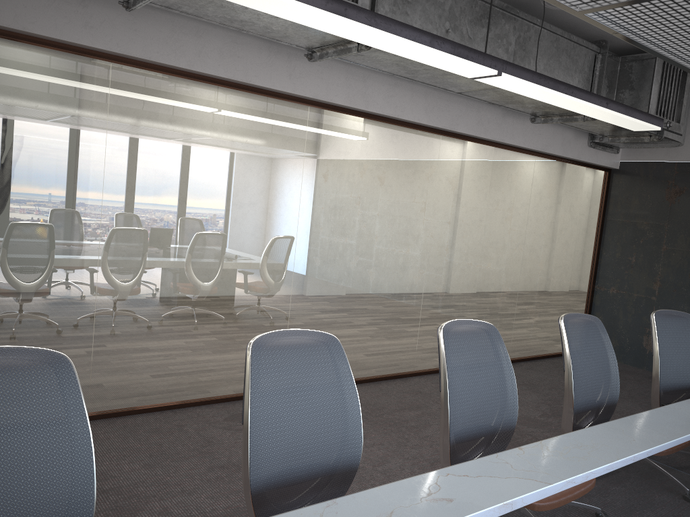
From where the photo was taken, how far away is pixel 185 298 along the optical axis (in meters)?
4.39

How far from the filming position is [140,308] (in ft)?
13.8

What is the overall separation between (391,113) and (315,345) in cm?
344

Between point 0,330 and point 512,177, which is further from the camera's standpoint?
point 512,177

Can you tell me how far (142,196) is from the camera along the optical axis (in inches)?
161

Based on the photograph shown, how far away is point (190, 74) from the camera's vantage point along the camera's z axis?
13.6ft

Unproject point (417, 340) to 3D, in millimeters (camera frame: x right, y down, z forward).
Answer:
(723, 824, 5962)

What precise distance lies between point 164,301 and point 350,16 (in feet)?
8.22

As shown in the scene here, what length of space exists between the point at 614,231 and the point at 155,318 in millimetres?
5925

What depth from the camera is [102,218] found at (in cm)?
395

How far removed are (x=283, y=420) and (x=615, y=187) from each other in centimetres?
689

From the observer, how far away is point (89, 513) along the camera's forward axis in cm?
162

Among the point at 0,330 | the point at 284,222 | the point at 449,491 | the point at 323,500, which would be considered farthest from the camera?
the point at 284,222

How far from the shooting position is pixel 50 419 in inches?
62.7

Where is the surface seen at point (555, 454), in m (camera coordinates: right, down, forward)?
(0.83, 0.77, 2.35)

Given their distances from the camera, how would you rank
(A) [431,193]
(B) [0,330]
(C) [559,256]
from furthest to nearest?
(C) [559,256]
(A) [431,193]
(B) [0,330]

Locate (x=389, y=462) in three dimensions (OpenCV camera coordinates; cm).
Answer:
(29, 133, 391)

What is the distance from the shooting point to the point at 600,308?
779 cm

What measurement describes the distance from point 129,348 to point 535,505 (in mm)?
3110

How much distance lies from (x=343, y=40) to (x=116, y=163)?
5.56ft

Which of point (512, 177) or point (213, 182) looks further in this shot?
point (512, 177)

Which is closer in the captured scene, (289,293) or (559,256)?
(289,293)

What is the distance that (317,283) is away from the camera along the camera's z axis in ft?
16.8
